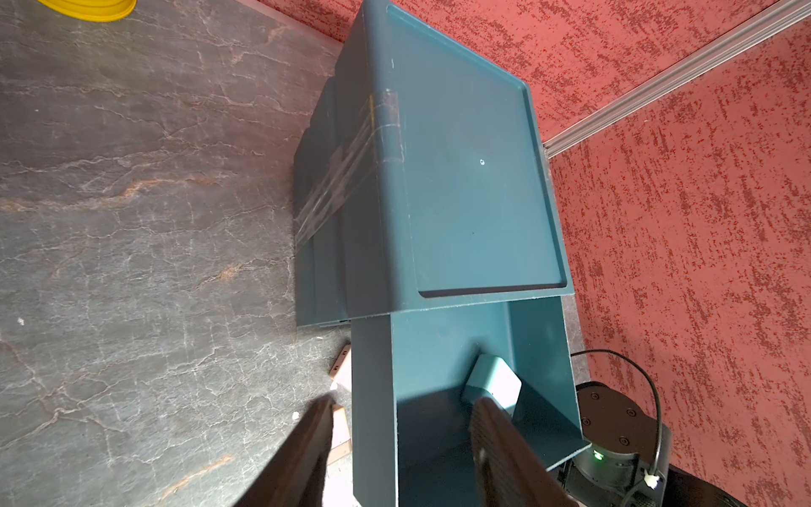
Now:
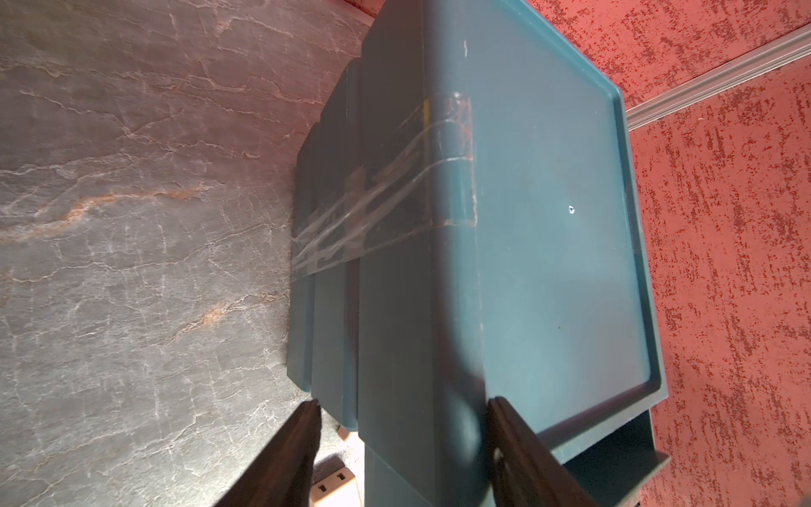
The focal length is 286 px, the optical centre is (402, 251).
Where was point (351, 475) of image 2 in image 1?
[340, 406]
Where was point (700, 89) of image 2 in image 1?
[642, 96]
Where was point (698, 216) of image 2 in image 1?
[652, 204]
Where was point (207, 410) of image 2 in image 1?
[223, 345]
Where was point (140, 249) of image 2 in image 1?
[175, 219]
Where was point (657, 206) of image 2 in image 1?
[618, 198]
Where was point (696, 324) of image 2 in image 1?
[660, 300]
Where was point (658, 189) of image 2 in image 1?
[618, 184]
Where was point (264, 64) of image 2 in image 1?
[268, 85]
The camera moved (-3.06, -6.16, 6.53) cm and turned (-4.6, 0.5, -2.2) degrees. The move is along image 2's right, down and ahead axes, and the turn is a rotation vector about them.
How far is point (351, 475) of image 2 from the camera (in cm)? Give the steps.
Same point in image 1: (340, 406)
Lens distortion: small, but non-square pixels can throw off triangulation
Estimated depth: about 26.5 cm
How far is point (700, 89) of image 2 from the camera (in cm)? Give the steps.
Same point in image 1: (642, 96)
Lens distortion: small, but non-square pixels can throw off triangulation
Estimated depth: about 55.3 cm
